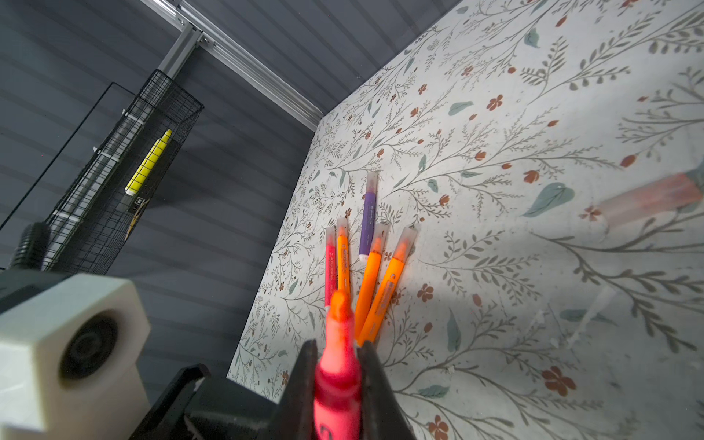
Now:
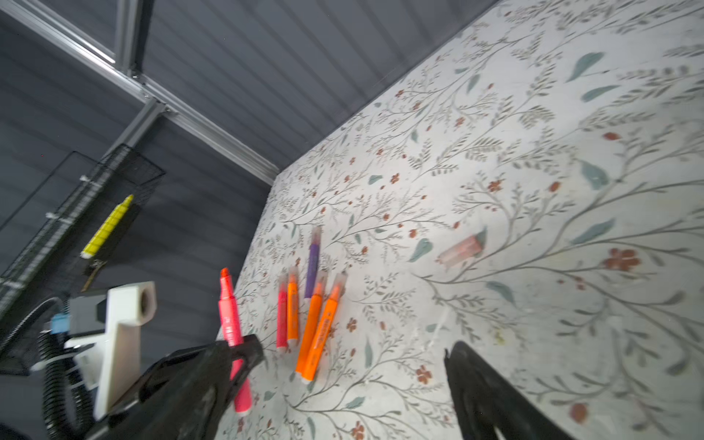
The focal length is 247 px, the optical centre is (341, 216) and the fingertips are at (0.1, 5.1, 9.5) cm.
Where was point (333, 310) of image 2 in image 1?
[398, 271]
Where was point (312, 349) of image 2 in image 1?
[370, 314]
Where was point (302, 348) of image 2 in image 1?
[357, 311]
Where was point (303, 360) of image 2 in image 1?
[358, 325]
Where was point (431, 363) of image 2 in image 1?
[573, 368]
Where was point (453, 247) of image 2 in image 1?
[623, 195]
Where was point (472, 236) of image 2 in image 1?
[674, 176]
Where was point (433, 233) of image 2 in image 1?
[574, 175]
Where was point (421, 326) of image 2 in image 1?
[551, 310]
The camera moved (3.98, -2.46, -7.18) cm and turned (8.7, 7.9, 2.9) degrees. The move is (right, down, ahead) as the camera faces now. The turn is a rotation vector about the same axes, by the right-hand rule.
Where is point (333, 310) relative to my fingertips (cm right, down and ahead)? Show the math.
In image 1: (398, 271)
Lens distortion: small
Without the rotation = (398, 271) rotated by (-8.7, -7.9, -2.9) degrees = (368, 308)
Parallax in x = 368 - 333 = 35 px
Pixels from centre = 368 - 341 = 27 px
Depth = (focal length · move right - pixels from centre · move ahead) / parallax = (247 · 3.98 - 27 · (-7.18)) / 35 = (983.06 - (-193.86)) / 35 = 1176.92 / 35 = 33.6 cm
Right of the camera ≈ -1.1 cm
Down from the camera ≈ 11.9 cm
From the fingertips = (right, down, depth) - fingertips = (-1.1, 11.9, 33.6) - (0.1, 5.1, 9.5) = (-1.2, 6.8, 24.1) cm
Between the fingers? no
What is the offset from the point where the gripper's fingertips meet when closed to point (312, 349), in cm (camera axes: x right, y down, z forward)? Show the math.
In image 1: (370, 314)
Lens distortion: small
Without the rotation = (370, 314) rotated by (-8.7, -7.9, -2.9) degrees = (343, 359)
Parallax in x = 343 - 312 = 31 px
Pixels from centre = 343 - 341 = 2 px
Depth = (focal length · move right - pixels from centre · move ahead) / parallax = (247 · 3.98 - 2 · (-7.18)) / 31 = (983.06 - (-14.36)) / 31 = 997.42 / 31 = 32.2 cm
Right of the camera ≈ -3.7 cm
Down from the camera ≈ 16.2 cm
From the fingertips = (right, down, depth) - fingertips = (-3.7, 16.2, 32.2) - (0.1, 5.1, 9.5) = (-3.8, 11.1, 22.7) cm
Between the fingers? no
